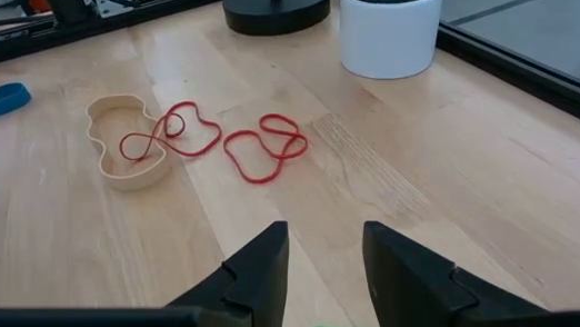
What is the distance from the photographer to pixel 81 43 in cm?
52.6

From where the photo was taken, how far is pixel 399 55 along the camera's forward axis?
13.70 inches

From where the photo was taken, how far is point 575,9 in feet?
7.429

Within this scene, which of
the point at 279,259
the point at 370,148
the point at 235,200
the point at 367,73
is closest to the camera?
the point at 279,259

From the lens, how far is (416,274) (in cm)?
7.0

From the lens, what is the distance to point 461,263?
8.35 inches

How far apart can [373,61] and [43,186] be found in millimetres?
320

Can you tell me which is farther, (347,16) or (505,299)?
(347,16)

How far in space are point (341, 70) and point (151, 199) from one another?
0.770ft

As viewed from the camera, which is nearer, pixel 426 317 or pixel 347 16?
pixel 426 317

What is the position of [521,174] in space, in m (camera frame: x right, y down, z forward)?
(0.166, 0.008, 0.257)

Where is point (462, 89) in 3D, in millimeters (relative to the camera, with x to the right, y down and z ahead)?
(163, -70, 341)

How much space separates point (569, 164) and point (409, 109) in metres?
0.126

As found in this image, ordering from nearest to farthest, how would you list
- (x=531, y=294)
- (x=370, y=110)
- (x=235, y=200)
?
(x=531, y=294) < (x=235, y=200) < (x=370, y=110)

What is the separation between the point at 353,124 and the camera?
1.047 feet

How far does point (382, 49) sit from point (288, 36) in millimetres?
160

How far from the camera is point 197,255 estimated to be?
236 mm

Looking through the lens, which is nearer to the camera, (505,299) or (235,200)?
(505,299)

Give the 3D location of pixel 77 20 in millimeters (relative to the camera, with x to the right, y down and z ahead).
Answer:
(-312, -209, 528)

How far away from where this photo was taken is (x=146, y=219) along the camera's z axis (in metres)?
0.263

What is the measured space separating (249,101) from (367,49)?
0.413 ft

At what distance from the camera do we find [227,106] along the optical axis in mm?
362

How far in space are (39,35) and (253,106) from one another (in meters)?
0.380
